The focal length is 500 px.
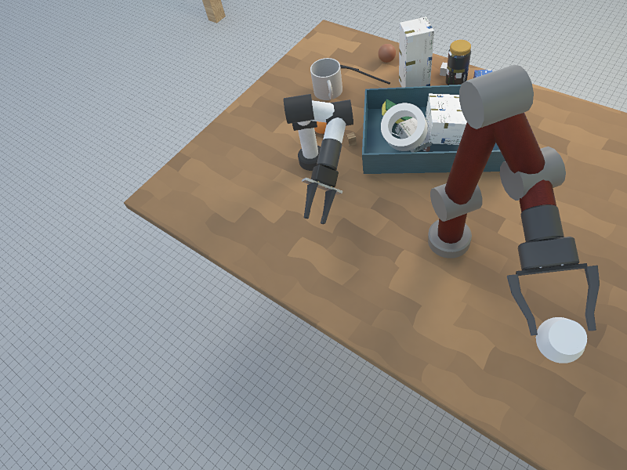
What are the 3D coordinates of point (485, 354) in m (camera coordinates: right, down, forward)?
(0.358, 0.249, 1.042)

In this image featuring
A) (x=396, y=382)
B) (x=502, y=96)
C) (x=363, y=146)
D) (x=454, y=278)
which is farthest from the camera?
(x=396, y=382)

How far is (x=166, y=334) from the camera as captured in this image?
2.127 meters

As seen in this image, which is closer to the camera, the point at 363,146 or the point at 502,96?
the point at 502,96

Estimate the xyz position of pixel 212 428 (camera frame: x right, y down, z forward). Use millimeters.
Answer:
(-381, 726, 1880)

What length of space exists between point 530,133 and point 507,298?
1.402ft

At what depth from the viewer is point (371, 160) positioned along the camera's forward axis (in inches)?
51.87

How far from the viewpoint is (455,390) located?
3.310 feet

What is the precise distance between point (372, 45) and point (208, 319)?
4.194 feet

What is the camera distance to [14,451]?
1927 mm

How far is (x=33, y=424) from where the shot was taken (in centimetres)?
197.9

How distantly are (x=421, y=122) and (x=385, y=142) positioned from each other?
0.165m

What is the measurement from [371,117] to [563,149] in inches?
20.76

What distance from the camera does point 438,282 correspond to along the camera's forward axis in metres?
1.151

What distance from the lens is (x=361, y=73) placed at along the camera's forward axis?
1.602m

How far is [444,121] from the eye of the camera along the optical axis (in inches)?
50.54

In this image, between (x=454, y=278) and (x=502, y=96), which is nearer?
(x=502, y=96)

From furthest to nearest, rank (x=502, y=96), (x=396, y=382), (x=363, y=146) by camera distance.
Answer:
(x=396, y=382) → (x=363, y=146) → (x=502, y=96)

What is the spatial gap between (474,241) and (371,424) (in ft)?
3.039

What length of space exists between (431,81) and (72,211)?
6.456 ft

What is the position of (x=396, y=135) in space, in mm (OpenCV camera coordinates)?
(236, -282, 1414)

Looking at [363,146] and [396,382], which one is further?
[396,382]

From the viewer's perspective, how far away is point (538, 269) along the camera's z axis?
0.858m
